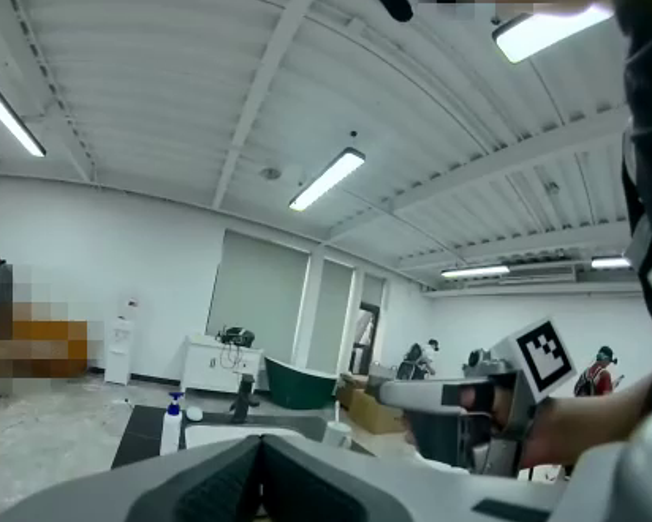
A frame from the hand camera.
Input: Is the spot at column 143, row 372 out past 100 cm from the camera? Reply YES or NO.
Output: YES
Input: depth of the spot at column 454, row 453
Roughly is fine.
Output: 19 cm
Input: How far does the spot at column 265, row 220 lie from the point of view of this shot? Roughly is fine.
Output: 368 cm
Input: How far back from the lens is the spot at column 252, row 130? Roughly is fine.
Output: 218 cm
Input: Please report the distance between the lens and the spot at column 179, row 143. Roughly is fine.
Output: 223 cm
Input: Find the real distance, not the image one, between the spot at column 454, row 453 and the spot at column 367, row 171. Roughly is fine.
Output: 277 cm
